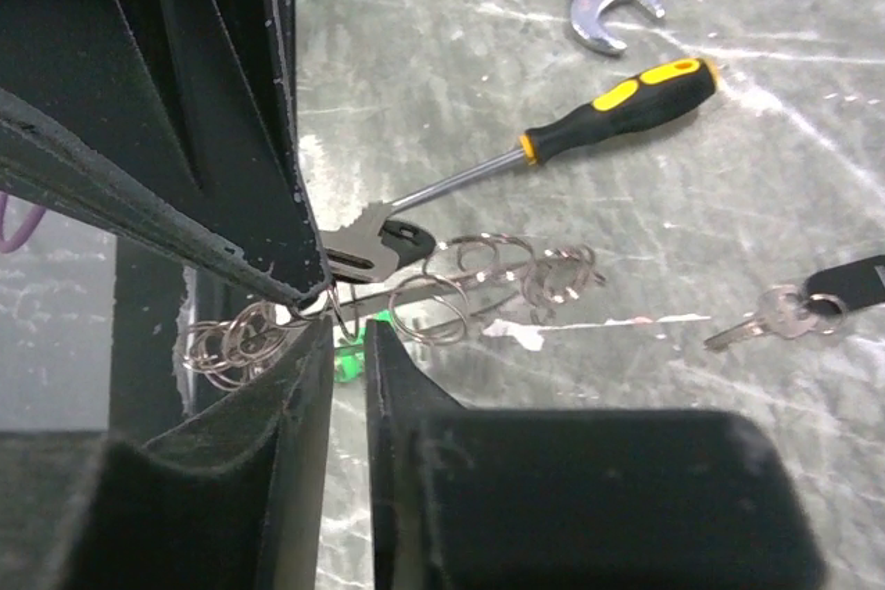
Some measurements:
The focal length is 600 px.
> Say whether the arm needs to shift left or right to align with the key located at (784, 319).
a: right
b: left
a: right
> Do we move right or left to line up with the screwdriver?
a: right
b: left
a: right
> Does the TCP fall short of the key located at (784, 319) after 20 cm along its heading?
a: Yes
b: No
b: No
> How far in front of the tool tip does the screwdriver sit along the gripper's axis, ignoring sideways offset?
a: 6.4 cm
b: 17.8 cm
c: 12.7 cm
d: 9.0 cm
b: 17.8 cm
